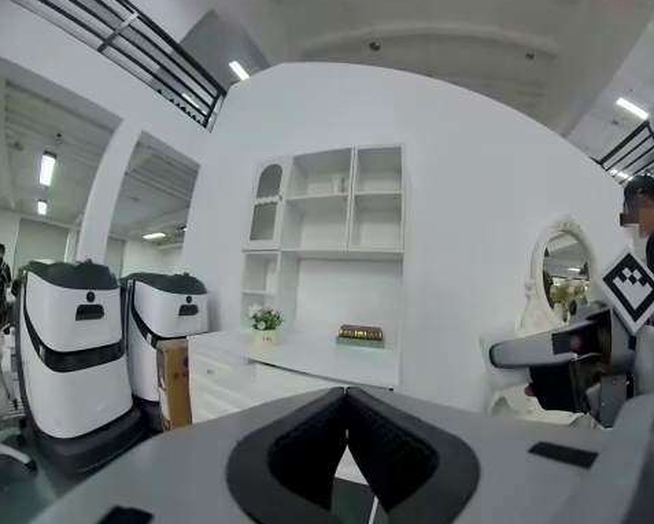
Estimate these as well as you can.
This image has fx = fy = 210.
### What depth does the camera see the spot at pixel column 468, row 254 at (inches)?
Around 42.1 inches.

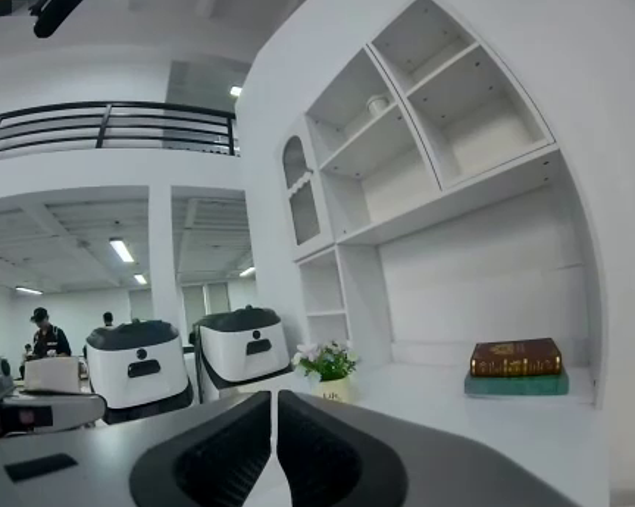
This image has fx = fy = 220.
### What depth does the camera see the spot at pixel column 400, row 225 at (inches)?
Around 28.8 inches.

